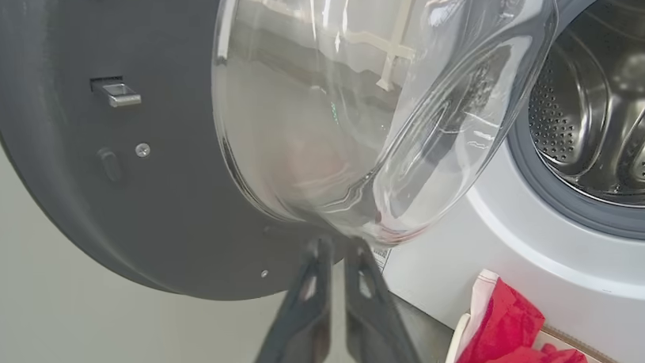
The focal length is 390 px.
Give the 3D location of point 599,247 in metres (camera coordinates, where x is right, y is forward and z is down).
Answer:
(0.381, 0.497, 0.090)

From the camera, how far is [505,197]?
1.835 feet

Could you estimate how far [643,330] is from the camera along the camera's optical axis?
1.544 ft

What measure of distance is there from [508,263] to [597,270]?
4.72 inches

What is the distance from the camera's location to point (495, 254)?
59.0 centimetres

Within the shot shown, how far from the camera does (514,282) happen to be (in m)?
0.579

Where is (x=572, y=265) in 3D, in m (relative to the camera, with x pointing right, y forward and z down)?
(0.359, 0.521, 0.119)

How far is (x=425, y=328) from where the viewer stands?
65.0cm

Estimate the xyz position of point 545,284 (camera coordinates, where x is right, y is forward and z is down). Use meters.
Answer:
(0.334, 0.545, 0.153)

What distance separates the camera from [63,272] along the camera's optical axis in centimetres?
55.7

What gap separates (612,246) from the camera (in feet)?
1.599

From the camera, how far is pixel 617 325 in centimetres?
49.0

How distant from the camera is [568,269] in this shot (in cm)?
52.2
